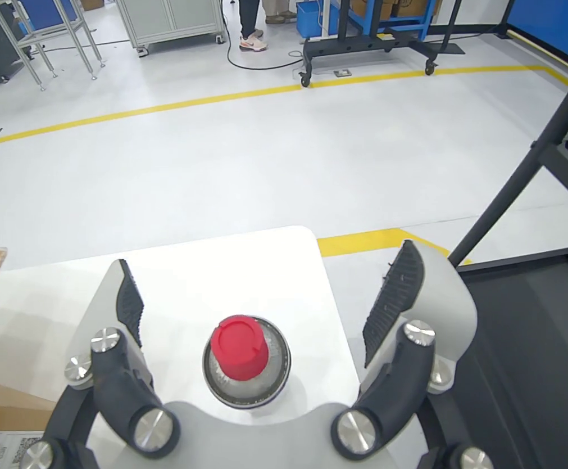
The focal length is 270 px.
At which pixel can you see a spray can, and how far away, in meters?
[244,355], 0.141 meters

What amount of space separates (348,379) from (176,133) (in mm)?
1905

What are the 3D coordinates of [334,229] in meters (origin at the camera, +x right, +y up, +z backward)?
(0.223, 0.023, -1.226)

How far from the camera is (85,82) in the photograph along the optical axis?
8.236 feet

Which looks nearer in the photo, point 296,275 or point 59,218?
point 296,275

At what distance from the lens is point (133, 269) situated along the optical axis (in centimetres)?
40.1

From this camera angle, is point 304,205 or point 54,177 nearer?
point 304,205

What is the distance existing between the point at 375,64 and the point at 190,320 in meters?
2.611

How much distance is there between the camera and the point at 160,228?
128.0 centimetres

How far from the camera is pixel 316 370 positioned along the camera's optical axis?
318 mm

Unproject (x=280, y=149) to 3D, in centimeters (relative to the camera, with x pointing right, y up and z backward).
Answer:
(-2.7, 50.5, -161.3)

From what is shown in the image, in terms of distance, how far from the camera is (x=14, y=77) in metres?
2.870

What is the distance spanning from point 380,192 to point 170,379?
1.263 metres

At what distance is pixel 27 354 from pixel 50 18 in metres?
3.726

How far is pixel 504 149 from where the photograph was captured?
1505 mm

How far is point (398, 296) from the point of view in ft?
0.289

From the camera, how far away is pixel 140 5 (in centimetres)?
239.8

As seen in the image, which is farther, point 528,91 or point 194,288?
point 528,91
